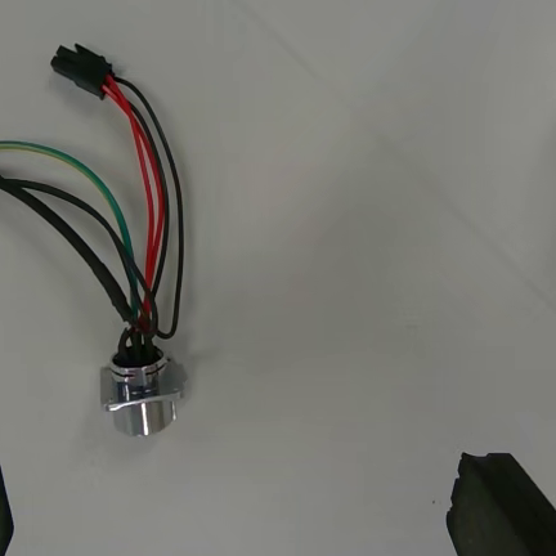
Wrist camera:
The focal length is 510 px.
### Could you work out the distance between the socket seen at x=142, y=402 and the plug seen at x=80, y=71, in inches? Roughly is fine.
Approximately 6 in.

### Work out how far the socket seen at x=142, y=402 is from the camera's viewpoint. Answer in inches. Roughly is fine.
8 in.

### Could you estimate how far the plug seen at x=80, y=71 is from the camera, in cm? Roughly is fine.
Maybe 22 cm.

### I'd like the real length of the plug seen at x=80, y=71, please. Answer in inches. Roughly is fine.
Probably 1 in.

